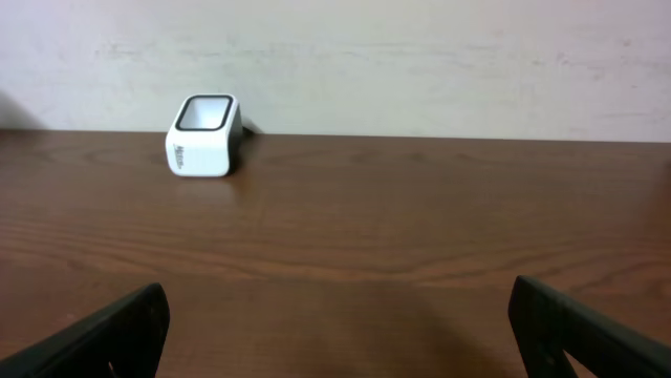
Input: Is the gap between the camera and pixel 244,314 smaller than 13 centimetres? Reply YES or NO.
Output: NO
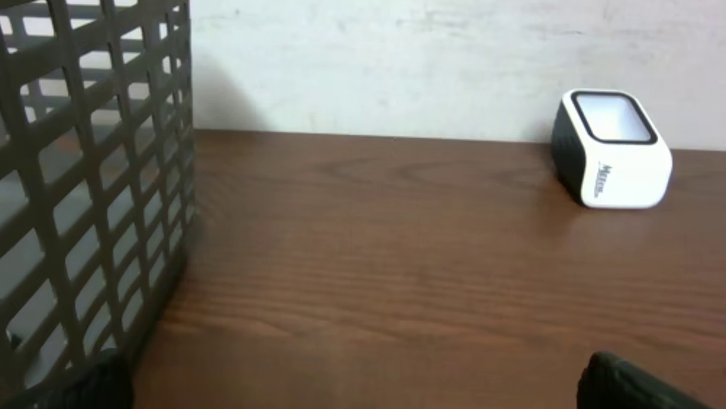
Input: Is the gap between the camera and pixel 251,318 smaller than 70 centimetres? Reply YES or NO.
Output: YES
